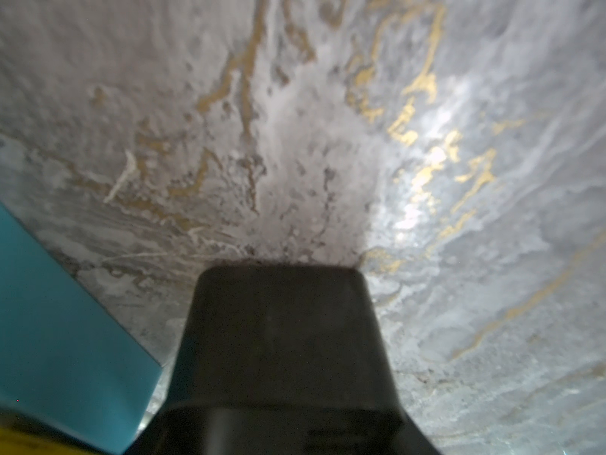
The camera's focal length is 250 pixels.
Who's farther from the camera here, the spot at pixel column 168, row 327 or the teal slab @ column 11, row 295?
The spot at pixel column 168, row 327
Looking at this photo, what's the depth of the spot at pixel column 302, row 242?
6.6 cm
Can you tell how far the spot at pixel column 468, row 127 is from the camera?
4.9 cm
How far off is the spot at pixel column 528, row 343 from whoever took this picture?
8.9 cm
